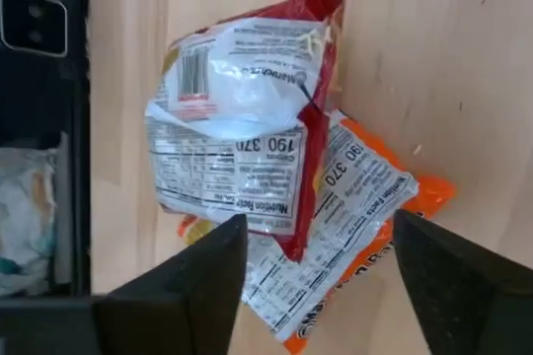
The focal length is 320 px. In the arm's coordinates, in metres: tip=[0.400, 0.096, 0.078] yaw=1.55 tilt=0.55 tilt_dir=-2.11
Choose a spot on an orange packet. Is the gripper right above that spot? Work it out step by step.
Orange packet: at (360, 226)
Spot straight below the gripper: (364, 206)
Offset right in the picture ≈ -0.002 m
Offset up in the picture ≈ -0.010 m
Picture right, in the arm's axes = (cos(yaw), sin(yaw)) = (cos(1.55), sin(1.55)) = (0.021, 1.000)
Picture up, in the arm's axes = (-sin(yaw), cos(yaw)) = (-1.000, 0.021)
Move = offset right × picture right + offset up × picture up = -0.002 × (0.021, 1.000) + (-0.010) × (-1.000, 0.021) = (0.010, -0.002) m
Target = tip + move = (0.400, 0.096) + (0.010, -0.002) = (0.410, 0.094) m
Length of the move = √(0.010² + (-0.002)²) = 0.010 m
Lined up (within 0.02 m)? 0.010 < 0.02, so yes
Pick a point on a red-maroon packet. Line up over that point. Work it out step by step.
Red-maroon packet: at (238, 128)
Spot straight below the gripper: (364, 206)
Offset right in the picture ≈ -0.043 m
Offset up in the picture ≈ 0.037 m
Picture right, in the arm's axes = (cos(yaw), sin(yaw)) = (cos(1.55), sin(1.55)) = (0.021, 1.000)
Picture up, in the arm's axes = (-sin(yaw), cos(yaw)) = (-1.000, 0.021)
Move = offset right × picture right + offset up × picture up = -0.043 × (0.021, 1.000) + 0.037 × (-1.000, 0.021) = (-0.038, -0.042) m
Target = tip + move = (0.400, 0.096) + (-0.038, -0.042) = (0.362, 0.054) m
Length of the move = √((-0.038)² + (-0.042)²) = 0.057 m
Lined up before moving (within 0.02 m)? 0.057 ≥ 0.02, so no
